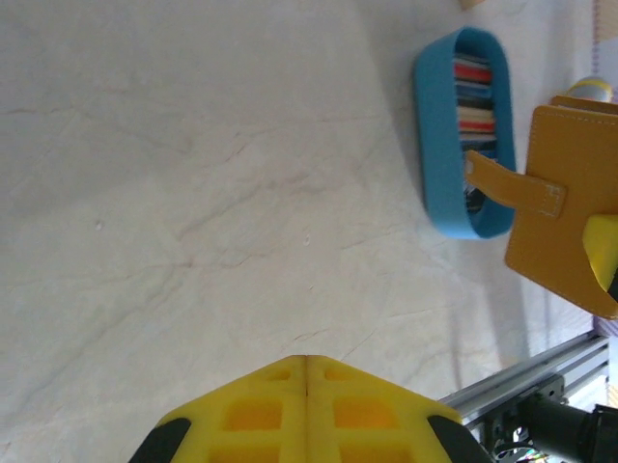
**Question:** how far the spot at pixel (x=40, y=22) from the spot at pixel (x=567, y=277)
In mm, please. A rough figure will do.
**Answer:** 301 mm.

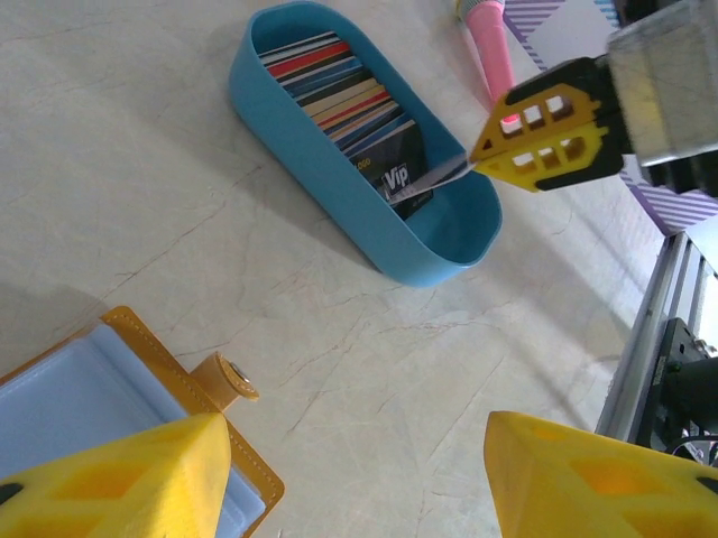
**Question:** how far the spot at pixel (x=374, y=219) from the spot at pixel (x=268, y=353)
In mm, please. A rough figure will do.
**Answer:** 91 mm.

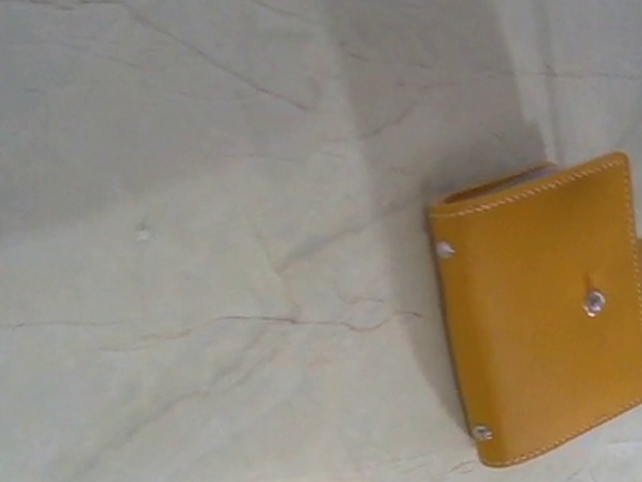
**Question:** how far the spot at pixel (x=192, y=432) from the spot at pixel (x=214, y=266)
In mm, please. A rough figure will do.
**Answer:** 51 mm.

